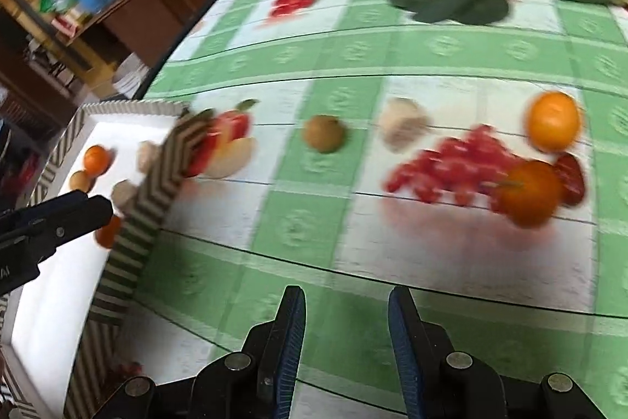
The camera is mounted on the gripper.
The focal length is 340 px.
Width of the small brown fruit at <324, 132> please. 27 mm
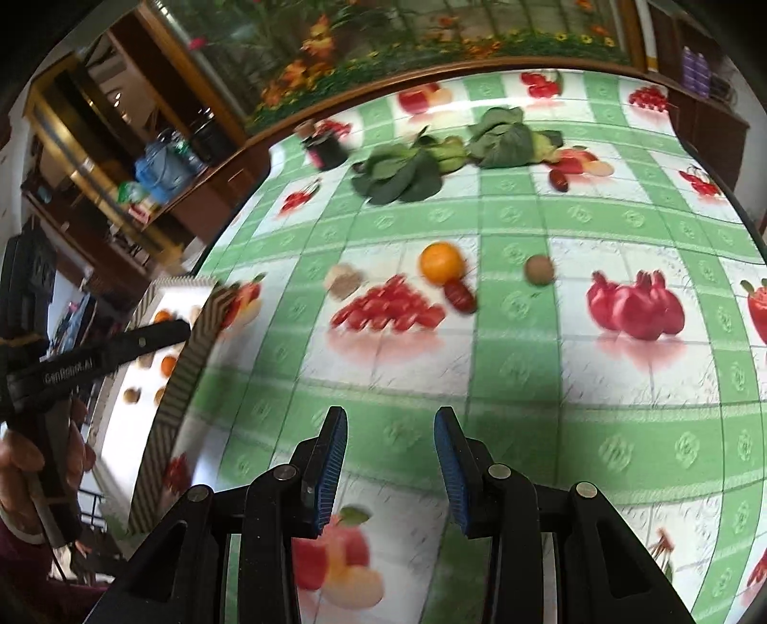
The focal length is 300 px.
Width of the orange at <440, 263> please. 32 mm
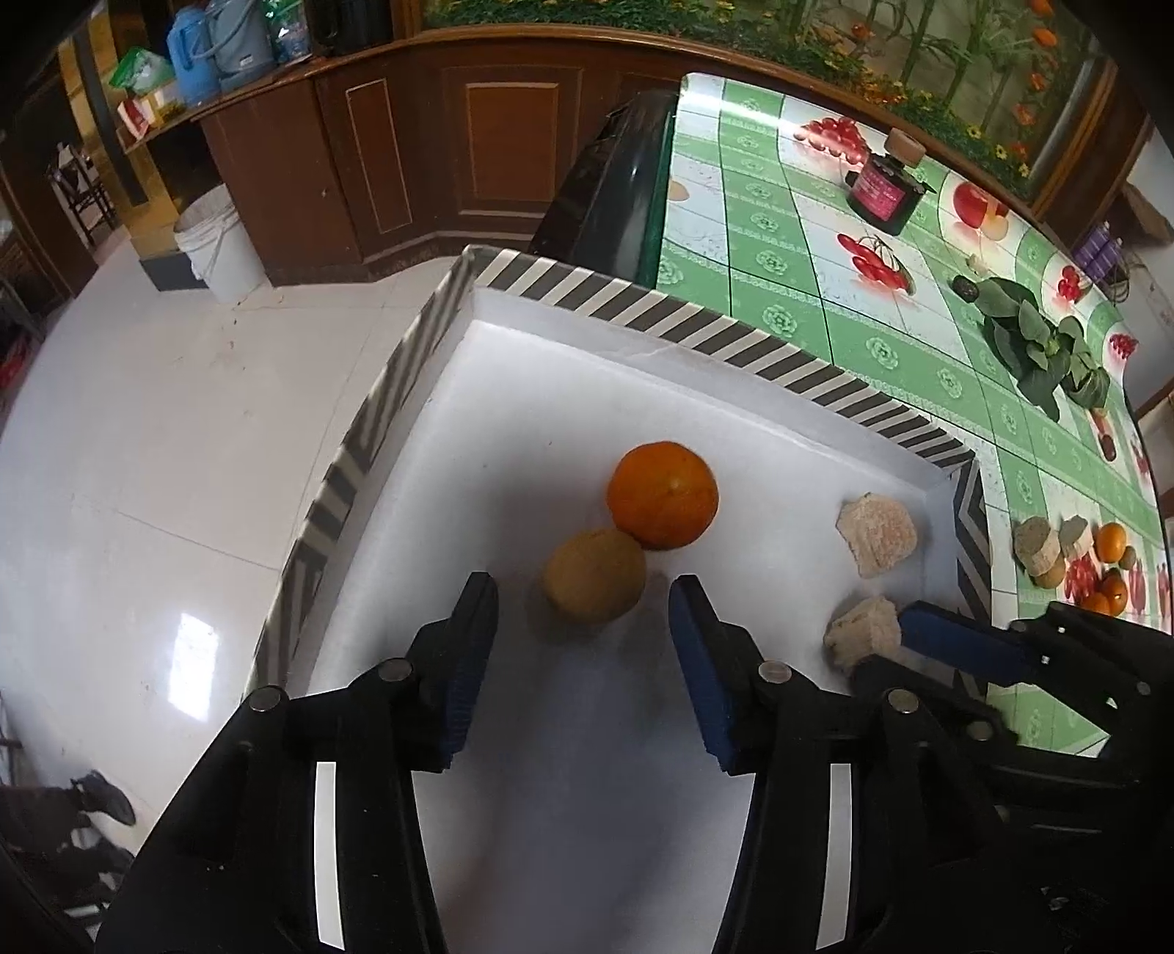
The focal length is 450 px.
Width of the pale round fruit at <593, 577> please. 28 mm
